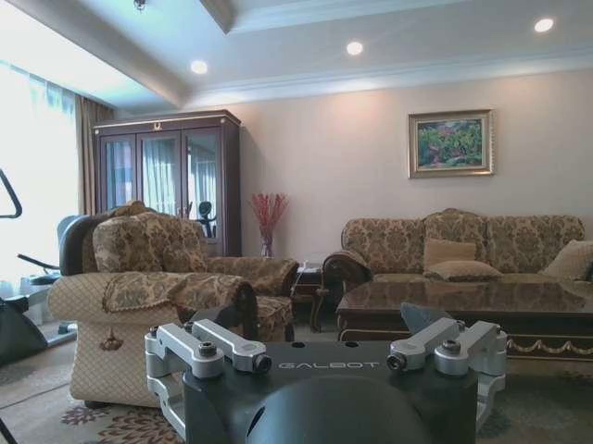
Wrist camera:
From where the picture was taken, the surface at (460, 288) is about 213 centimeters away.
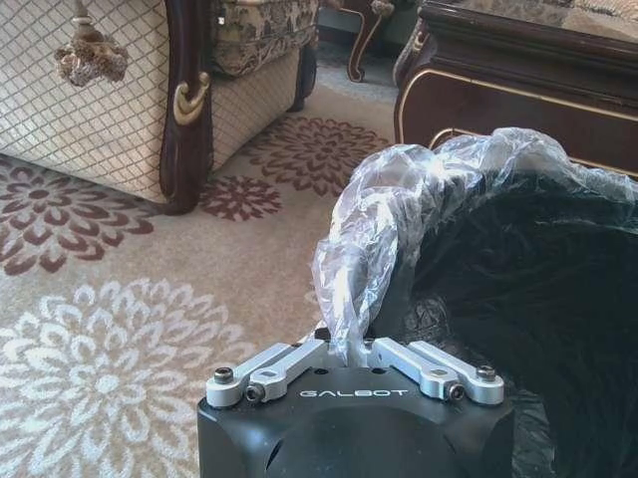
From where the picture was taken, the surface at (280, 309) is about 75 centimeters away.
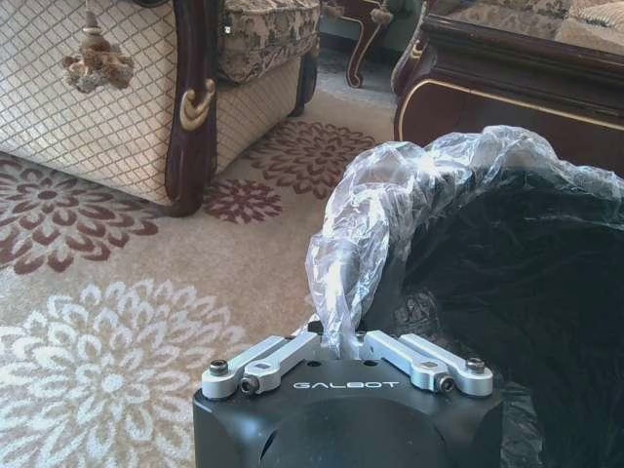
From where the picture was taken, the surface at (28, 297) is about 68 centimeters away.
